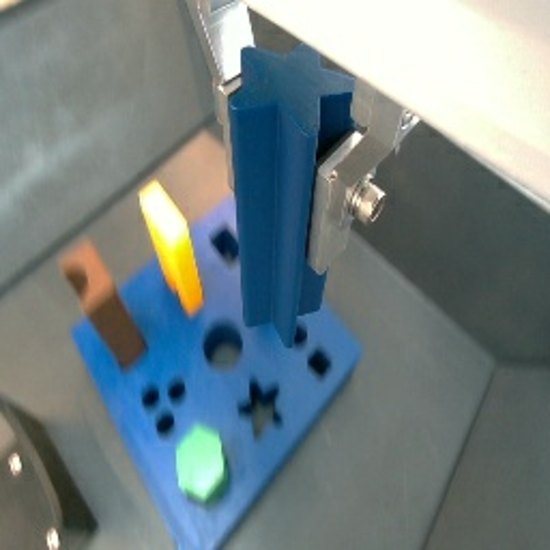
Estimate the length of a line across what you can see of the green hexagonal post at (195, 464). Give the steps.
Real span ≈ 4.0 cm
Edges: (177, 464), (226, 464)
Apparent span = 226 - 177 = 49 px
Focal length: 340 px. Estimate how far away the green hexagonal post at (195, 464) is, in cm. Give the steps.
Depth = focal length * real span / apparent span = 340 * 4.0 / 49 = 27.8 cm
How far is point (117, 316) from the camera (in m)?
0.296
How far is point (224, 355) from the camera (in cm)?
40.7
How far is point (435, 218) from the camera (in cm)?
39.3
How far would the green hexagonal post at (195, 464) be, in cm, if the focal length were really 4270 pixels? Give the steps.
Depth = focal length * real span / apparent span = 4270 * 4.0 / 49 = 348.6 cm
